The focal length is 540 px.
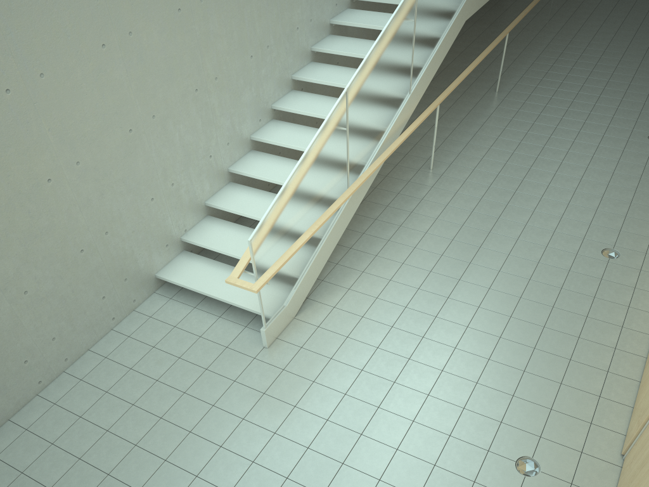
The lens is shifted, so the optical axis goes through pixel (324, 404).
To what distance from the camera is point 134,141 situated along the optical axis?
4845 millimetres

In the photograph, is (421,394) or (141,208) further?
(141,208)

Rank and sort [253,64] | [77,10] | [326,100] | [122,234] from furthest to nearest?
[326,100] → [253,64] → [122,234] → [77,10]

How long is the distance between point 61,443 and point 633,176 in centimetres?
725

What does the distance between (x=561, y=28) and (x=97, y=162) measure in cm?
996

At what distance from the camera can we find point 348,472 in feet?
13.9

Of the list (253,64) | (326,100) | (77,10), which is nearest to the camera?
(77,10)

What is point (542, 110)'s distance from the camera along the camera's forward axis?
26.5 ft

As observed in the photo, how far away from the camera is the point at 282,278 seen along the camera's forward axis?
4.95 metres

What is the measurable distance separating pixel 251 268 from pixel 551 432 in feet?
11.6

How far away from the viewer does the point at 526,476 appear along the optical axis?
4130 mm

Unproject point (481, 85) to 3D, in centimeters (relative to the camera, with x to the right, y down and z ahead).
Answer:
(254, -517, 873)

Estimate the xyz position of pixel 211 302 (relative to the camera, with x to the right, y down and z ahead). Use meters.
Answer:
(-1.18, -1.07, 5.61)

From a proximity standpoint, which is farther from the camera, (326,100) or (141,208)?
(326,100)

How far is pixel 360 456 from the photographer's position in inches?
170

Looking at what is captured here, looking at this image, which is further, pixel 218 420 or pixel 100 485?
pixel 218 420

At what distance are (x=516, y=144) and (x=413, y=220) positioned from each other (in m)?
2.40

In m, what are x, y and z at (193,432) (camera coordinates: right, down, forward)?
(-1.10, 0.24, 4.55)

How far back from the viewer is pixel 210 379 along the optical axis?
16.1 ft

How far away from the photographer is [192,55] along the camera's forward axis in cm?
507

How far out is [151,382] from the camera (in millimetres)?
4936

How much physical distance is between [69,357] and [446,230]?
428 centimetres

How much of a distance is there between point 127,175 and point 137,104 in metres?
0.60
